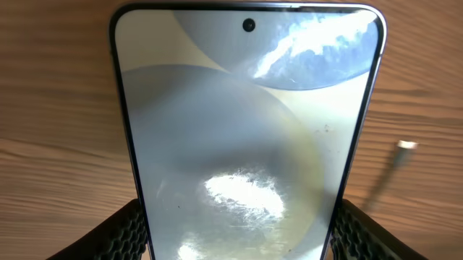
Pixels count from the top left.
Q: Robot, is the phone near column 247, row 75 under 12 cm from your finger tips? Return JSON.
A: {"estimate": true}
